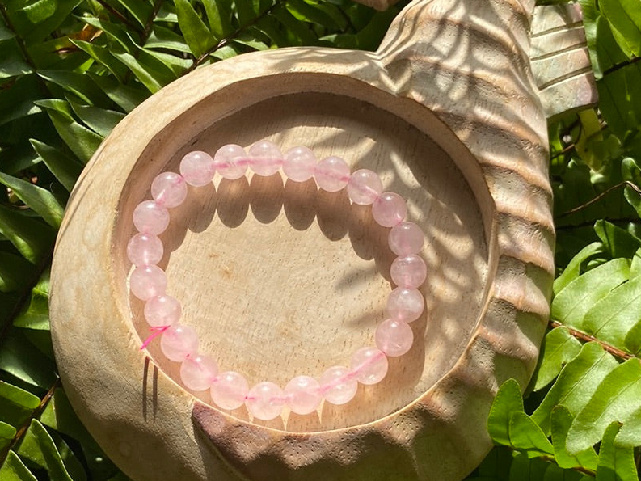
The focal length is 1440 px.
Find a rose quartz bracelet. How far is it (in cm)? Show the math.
Location: (187, 337)
Edge pixels: (132, 237), (415, 318)
Span in pixels = sqrt((415 - 132)^2 + (318 - 237)^2) = 294 px
True span ≈ 6.4 cm
Distance = focal length * true span / span in pixels = 1440 * 6.4 / 294 = 31.3 cm
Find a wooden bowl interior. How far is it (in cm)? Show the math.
Location: (314, 240)
Edge pixels: (123, 192), (485, 284)
Span in pixels = sqrt((485 - 123)^2 + (284 - 192)^2) = 374 px
True span ≈ 8.4 cm
Distance = focal length * true span / span in pixels = 1440 * 8.4 / 374 = 32.3 cm
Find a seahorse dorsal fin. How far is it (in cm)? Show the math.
Location: (561, 60)
Edge pixels: (552, 5), (570, 111)
Span in pixels = sqrt((570 - 552)^2 + (111 - 5)^2) = 108 px
True span ≈ 2.6 cm
Distance = focal length * true span / span in pixels = 1440 * 2.6 / 108 = 34.7 cm
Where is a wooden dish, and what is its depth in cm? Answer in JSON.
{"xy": [330, 247], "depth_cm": 32.8}
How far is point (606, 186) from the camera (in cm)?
38.4
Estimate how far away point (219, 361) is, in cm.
31.5
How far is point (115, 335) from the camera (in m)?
0.31
